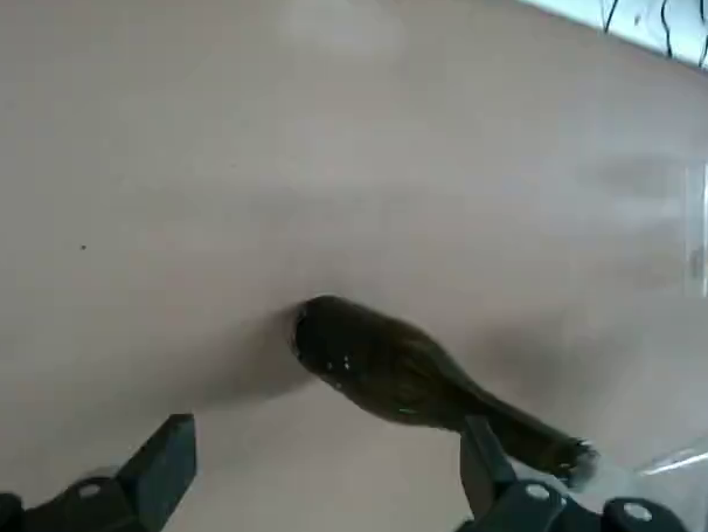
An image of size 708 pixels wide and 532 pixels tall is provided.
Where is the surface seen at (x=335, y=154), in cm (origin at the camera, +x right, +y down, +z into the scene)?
(-1.8, -11.4, 46.8)

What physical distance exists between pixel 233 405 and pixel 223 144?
0.248 meters

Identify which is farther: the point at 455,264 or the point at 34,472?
the point at 455,264

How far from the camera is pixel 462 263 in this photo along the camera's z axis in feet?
1.926

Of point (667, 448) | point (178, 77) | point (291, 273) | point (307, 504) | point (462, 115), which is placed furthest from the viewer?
point (667, 448)

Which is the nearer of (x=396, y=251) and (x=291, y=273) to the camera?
(x=291, y=273)

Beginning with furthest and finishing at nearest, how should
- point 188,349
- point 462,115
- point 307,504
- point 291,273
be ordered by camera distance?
1. point 462,115
2. point 307,504
3. point 291,273
4. point 188,349

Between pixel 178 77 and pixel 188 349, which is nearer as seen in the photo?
pixel 178 77

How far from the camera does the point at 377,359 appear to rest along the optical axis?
14.48 inches

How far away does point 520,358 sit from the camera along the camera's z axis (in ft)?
2.232

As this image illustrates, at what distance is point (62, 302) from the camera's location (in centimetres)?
35.5

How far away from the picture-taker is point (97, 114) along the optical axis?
0.352 m

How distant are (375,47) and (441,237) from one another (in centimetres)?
22.8

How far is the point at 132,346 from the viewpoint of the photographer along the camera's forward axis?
386 mm

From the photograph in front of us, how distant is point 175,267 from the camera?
39.8cm

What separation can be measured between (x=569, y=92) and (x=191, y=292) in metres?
0.594

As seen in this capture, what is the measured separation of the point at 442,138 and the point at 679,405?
3.081 feet

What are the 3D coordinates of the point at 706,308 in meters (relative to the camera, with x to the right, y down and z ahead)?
(0.814, 0.097, 1.034)

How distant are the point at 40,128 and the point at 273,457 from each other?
36.7cm

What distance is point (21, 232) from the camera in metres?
0.335

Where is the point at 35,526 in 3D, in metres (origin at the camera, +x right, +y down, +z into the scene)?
(-0.066, 0.054, 0.093)

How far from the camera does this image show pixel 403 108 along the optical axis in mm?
506

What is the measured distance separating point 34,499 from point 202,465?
0.439ft
